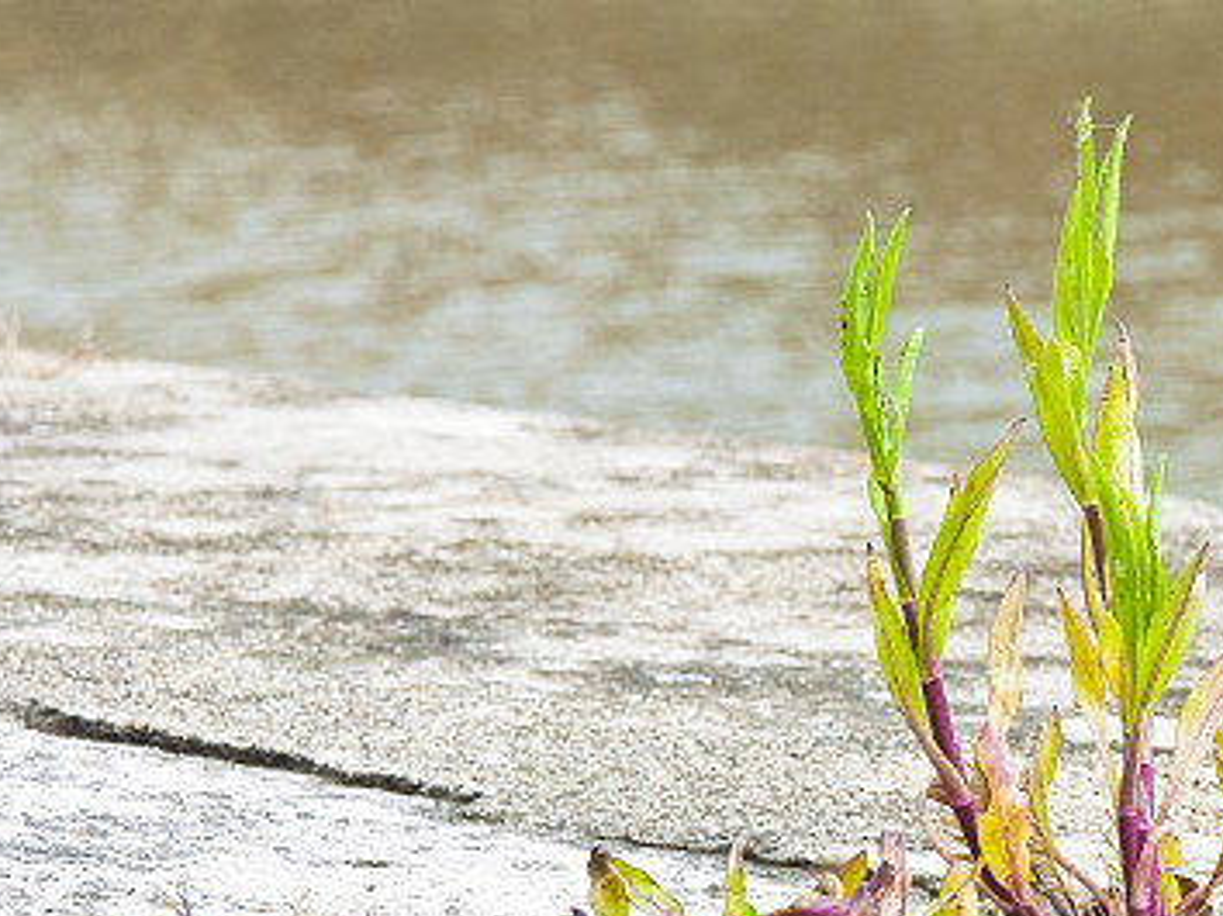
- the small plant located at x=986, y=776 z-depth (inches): 38
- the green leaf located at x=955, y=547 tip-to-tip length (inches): 2
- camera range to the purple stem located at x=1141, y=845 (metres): 0.96
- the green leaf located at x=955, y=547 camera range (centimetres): 95
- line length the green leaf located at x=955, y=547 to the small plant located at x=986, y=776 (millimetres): 48
